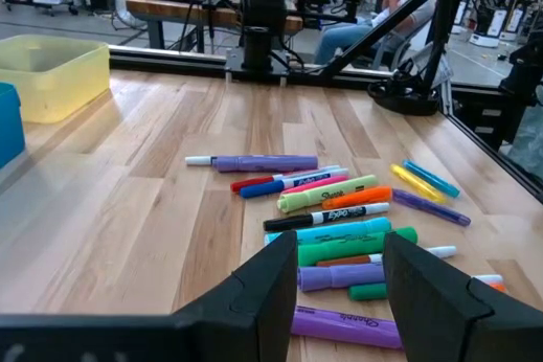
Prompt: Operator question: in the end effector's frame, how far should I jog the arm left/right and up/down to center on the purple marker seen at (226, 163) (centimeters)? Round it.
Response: 12 to the left, 5 down

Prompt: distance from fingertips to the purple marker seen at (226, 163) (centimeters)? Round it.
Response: 31

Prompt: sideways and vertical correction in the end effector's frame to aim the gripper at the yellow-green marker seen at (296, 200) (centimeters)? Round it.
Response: 3 to the left, 7 down

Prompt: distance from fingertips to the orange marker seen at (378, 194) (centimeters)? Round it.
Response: 28

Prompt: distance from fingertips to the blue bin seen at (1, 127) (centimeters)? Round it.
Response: 41

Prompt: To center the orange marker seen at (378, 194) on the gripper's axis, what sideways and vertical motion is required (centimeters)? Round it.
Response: 6 to the right, 8 down

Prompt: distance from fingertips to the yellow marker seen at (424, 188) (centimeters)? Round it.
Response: 32

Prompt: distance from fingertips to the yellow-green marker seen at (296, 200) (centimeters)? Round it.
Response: 24

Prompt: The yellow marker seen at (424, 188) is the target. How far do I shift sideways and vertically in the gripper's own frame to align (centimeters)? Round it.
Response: 12 to the right, 8 down

